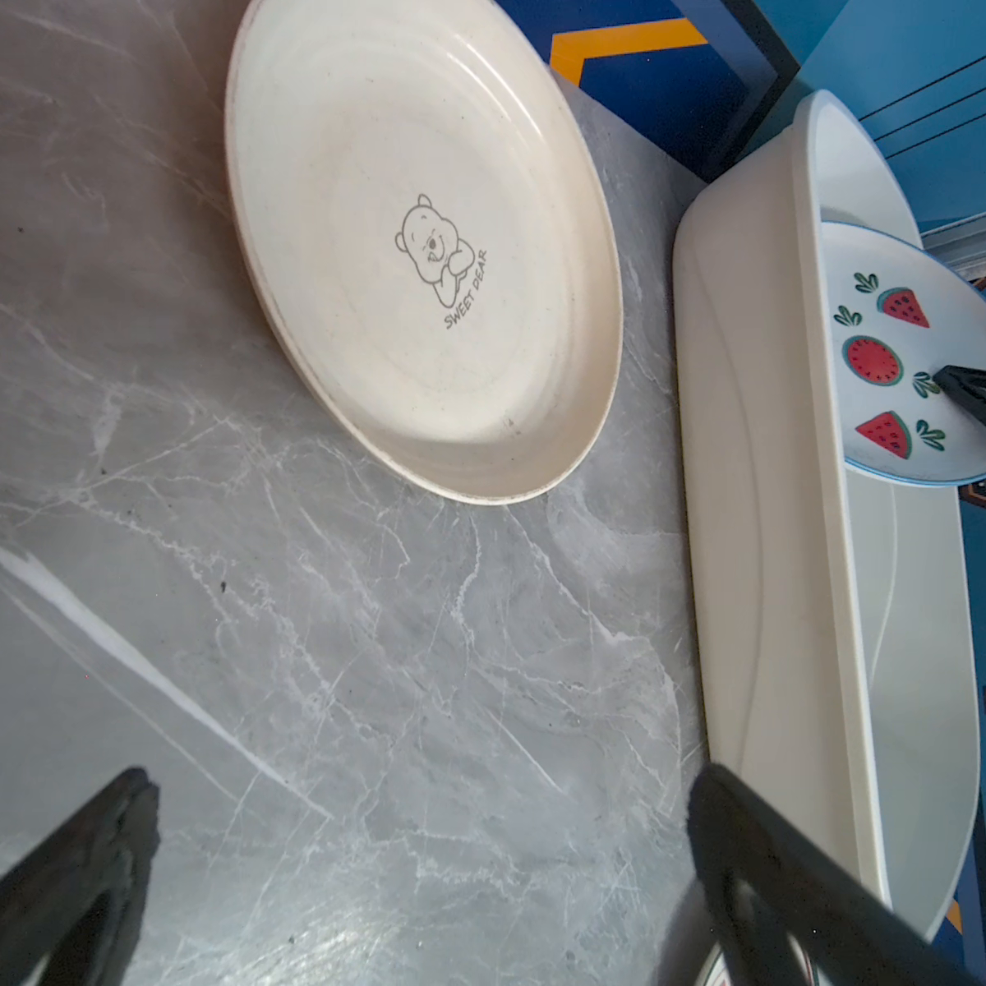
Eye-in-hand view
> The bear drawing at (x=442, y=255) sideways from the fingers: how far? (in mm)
Right: 10 mm
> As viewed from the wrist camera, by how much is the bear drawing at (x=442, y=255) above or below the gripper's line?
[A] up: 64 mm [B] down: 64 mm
A
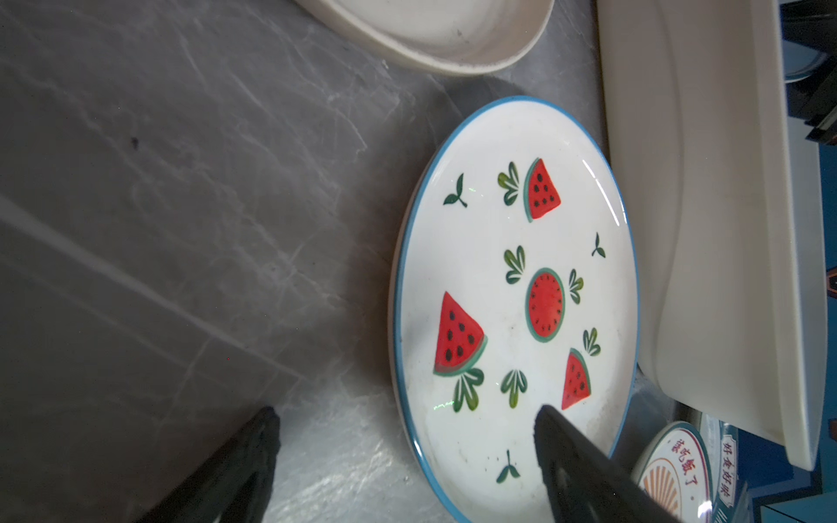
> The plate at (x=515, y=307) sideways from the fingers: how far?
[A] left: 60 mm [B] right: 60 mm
B
